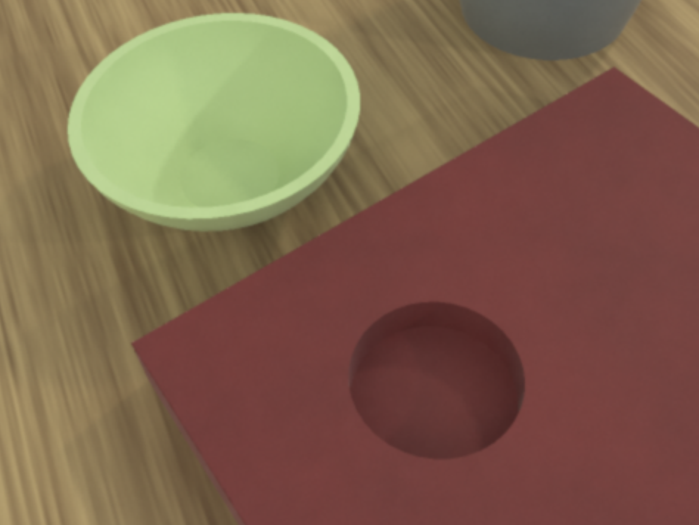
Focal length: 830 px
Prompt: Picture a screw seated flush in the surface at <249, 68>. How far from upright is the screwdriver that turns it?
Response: 53 deg

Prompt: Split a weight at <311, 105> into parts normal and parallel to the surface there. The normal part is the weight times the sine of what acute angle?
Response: 38 deg

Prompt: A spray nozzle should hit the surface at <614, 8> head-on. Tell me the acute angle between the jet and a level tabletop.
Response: 9 deg

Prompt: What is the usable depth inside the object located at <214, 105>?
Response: 1.5 inches

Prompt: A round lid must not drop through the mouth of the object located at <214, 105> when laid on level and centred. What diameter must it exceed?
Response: 3.8 inches

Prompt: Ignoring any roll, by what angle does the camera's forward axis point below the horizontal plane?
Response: 54 deg

